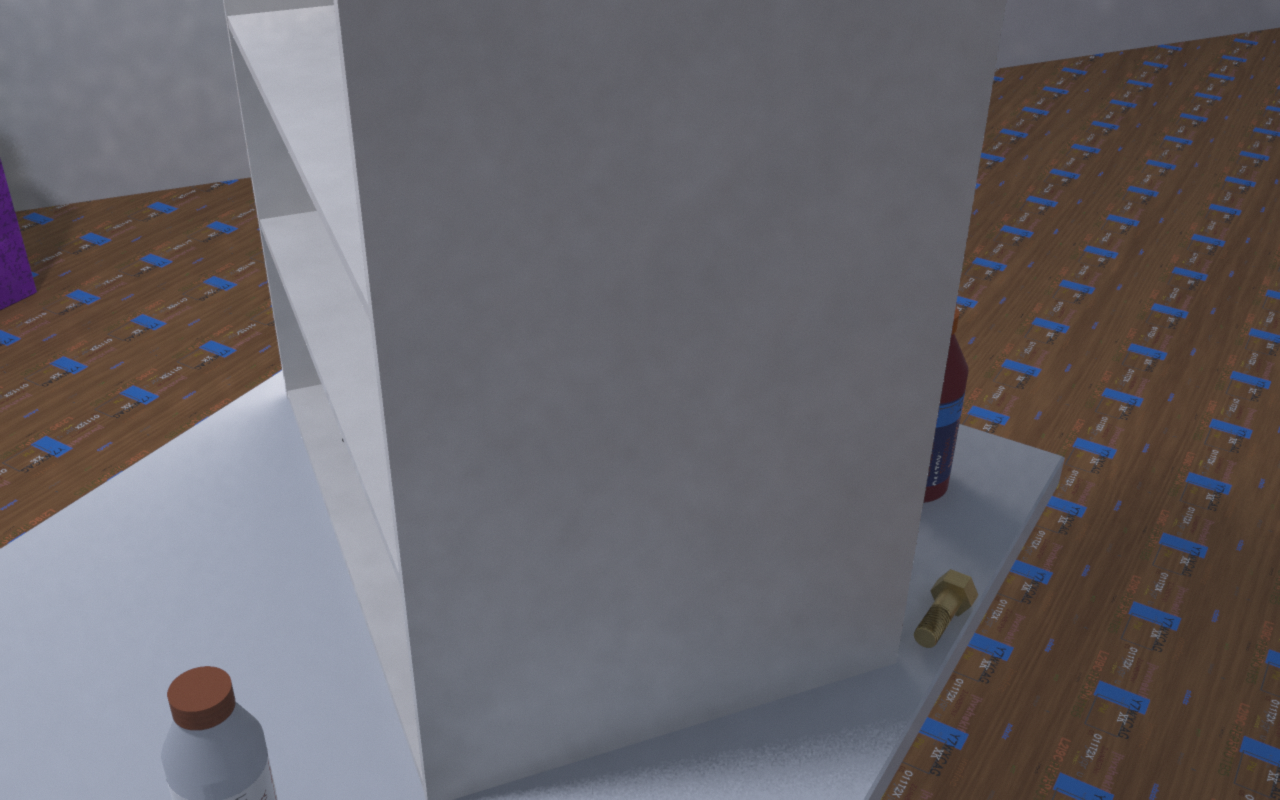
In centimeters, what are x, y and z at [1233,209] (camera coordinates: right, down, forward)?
(128.9, -41.4, 287.0)

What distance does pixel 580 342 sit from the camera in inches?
24.25

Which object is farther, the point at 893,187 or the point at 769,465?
the point at 769,465

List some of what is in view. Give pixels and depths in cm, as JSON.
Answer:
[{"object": "bottle", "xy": [214, 742], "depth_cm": 63.8}]

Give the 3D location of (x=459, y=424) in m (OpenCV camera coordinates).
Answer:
(-0.084, 0.011, 0.614)

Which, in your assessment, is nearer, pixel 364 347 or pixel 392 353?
pixel 392 353

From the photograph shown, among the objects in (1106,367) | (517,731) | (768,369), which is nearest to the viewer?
(768,369)

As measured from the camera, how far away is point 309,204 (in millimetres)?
1003

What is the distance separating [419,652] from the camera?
0.678 m

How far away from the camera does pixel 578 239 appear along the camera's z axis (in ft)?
1.924

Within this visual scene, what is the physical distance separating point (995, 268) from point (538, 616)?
2.106 metres

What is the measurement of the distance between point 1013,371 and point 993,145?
3.390 feet

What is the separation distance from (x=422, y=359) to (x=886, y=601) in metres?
0.357

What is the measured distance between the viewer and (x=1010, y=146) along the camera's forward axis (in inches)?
123.93

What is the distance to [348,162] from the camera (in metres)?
0.704

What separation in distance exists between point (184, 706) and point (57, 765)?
19.1 cm

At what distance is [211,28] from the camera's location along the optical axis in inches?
108.10

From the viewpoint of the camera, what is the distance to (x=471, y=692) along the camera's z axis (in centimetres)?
70.7
